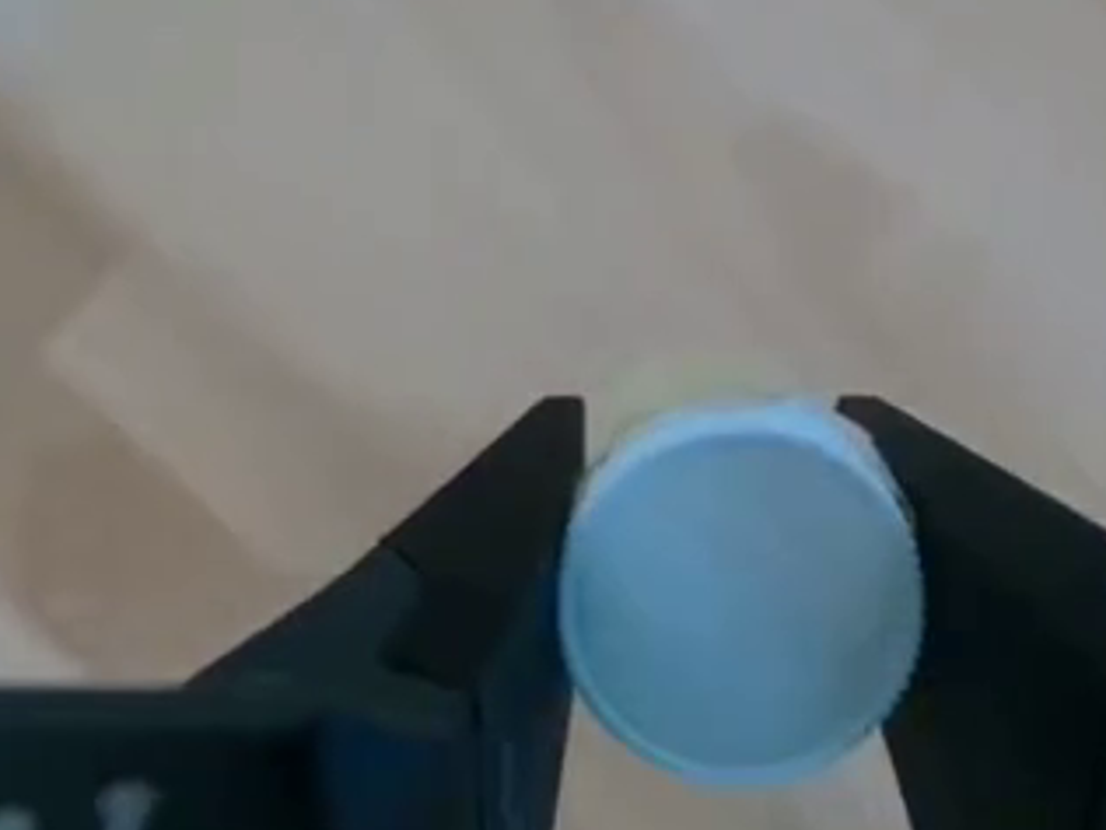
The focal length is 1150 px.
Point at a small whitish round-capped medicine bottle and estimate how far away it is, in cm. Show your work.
Pixel: (740, 593)
Opposite edges: (743, 404), (743, 786)
Span in the image = 786 - 404 = 382 px
Physical span ~ 2.6 cm
Distance = focal length * physical span / span in the image = 1150 * 2.6 / 382 = 7.8 cm
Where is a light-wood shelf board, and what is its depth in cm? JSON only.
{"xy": [358, 43], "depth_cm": 22.6}
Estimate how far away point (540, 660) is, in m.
0.07
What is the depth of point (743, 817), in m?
0.25
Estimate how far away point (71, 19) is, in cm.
22.8
